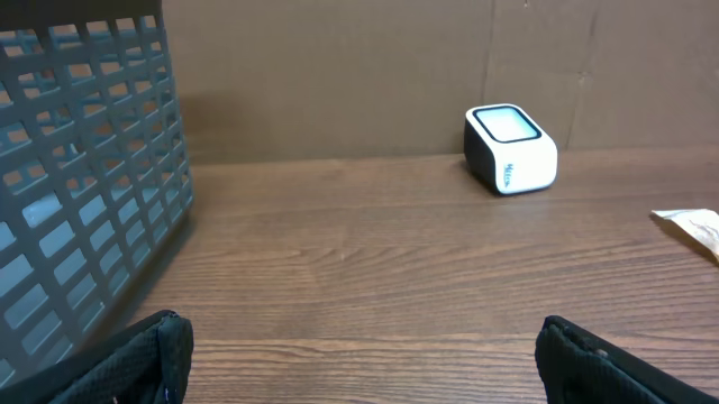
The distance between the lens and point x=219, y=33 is 55.8 centimetres.
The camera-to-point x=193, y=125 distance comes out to 63.5 centimetres.
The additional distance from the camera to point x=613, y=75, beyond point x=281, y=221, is 8.3 centimetres.
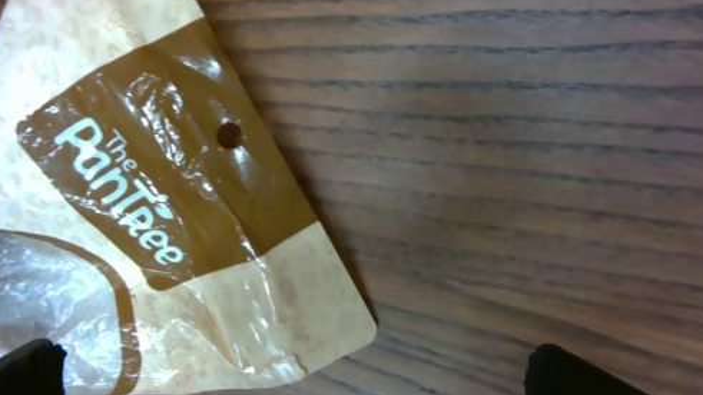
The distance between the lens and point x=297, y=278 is 14.7 centimetres.
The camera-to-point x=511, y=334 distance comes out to 14.5 centimetres.
